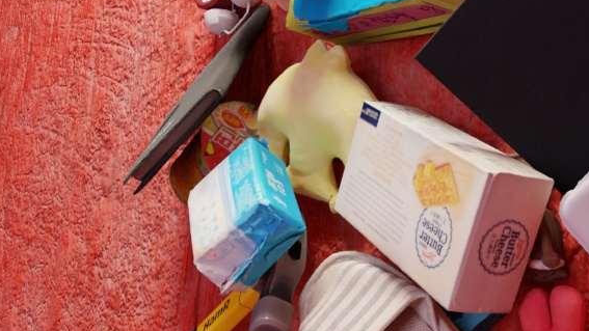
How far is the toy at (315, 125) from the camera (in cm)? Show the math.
Edge pixels: (343, 48), (292, 187)
Physical span ≈ 14.0 cm
Apparent span = √((343 - 292)² + (187 - 48)²) = 148 px
Focal length ≈ 950 px
Depth = focal length · physical span / apparent span = 950 · 14.0 / 148 = 89.9 cm
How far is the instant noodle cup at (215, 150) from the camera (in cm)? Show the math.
Edge pixels: (171, 186), (253, 105)
Physical span ≈ 12.1 cm
Apparent span = √((253 - 171)² + (186 - 105)²) = 115 px
Depth = focal length · physical span / apparent span = 950 · 12.1 / 115 = 100.0 cm
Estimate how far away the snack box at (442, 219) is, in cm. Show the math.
Edge pixels: (344, 167), (529, 257)
Physical span ≈ 16.1 cm
Apparent span = √((529 - 344)² + (257 - 167)²) = 206 px
Depth = focal length · physical span / apparent span = 950 · 16.1 / 206 = 74.2 cm
